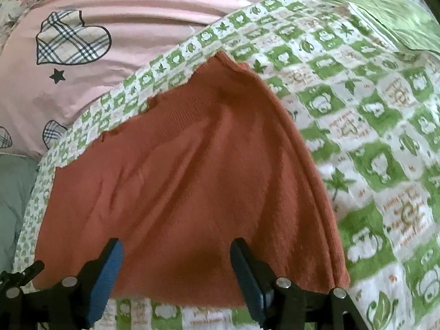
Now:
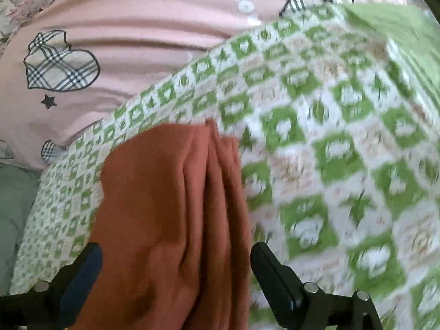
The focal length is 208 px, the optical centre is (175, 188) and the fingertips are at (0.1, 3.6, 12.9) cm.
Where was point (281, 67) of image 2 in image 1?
[273, 26]
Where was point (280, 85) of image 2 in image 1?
[275, 35]
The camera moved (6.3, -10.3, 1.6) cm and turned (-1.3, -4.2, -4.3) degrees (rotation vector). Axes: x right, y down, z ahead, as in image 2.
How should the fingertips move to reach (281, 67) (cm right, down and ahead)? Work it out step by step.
In image 1: (273, 26)
Lens distortion: too large to triangulate
Estimated depth: about 19.2 cm
Right of the camera: about 12.4 cm
Down from the camera: about -14.2 cm
Offset = (right, down, depth) - fingertips = (12.4, -14.2, 19.2) - (0.1, 3.6, 12.9) = (12.3, -17.8, 6.3) cm
Would the fingertips close on that exact spot? no
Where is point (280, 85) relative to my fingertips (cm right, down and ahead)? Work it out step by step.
In image 1: (275, 35)
Lens distortion: too large to triangulate
Estimated depth: about 18.2 cm
Right of the camera: about 11.2 cm
Down from the camera: about -11.0 cm
Offset = (right, down, depth) - fingertips = (11.2, -11.0, 18.2) - (0.1, 3.6, 12.9) = (11.1, -14.6, 5.3) cm
Would the fingertips close on that exact spot? no
